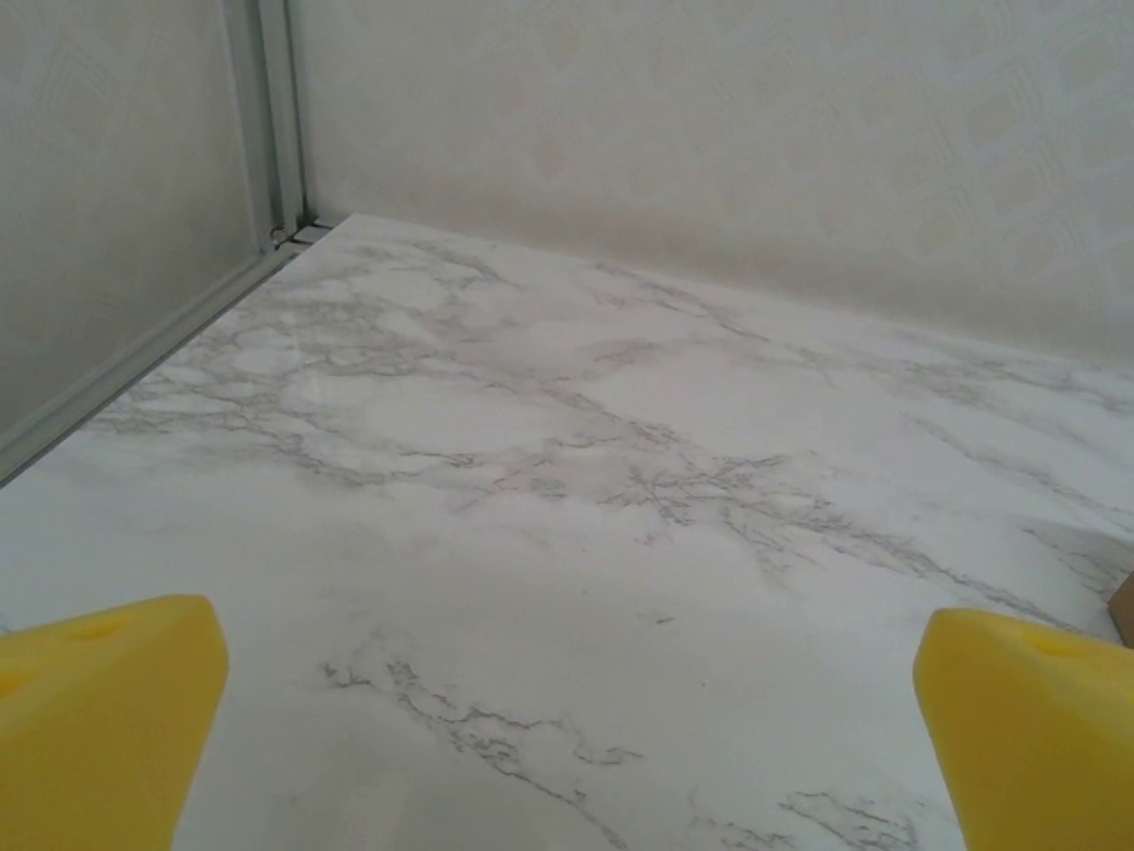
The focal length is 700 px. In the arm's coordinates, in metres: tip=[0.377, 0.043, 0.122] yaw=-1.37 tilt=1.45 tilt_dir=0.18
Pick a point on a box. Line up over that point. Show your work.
Box: at (1126, 612)
Going straight down, the gripper lands: below the image
Gap right in the image ≈ 0.224 m
Gap up in the image ≈ 0.112 m
Image right, in the arm's axes = (cos(yaw), sin(yaw)) = (cos(-1.37), sin(-1.37)) = (0.199, -0.980)
Image up, in the arm's axes = (-sin(yaw), cos(yaw)) = (0.980, 0.199)
Move = gap right * image right + gap up * image up = 0.224 * (0.199, -0.980) + 0.112 * (0.980, 0.199) = (0.154, -0.197) m
Goal = tip + move = (0.377, 0.043) + (0.154, -0.197) = (0.531, -0.154) m
Distance to move = sqrt(0.154^2 + (-0.197)^2) = 0.250 m
Lined up before moving (within 0.02 m)? 0.250 >= 0.02, so no
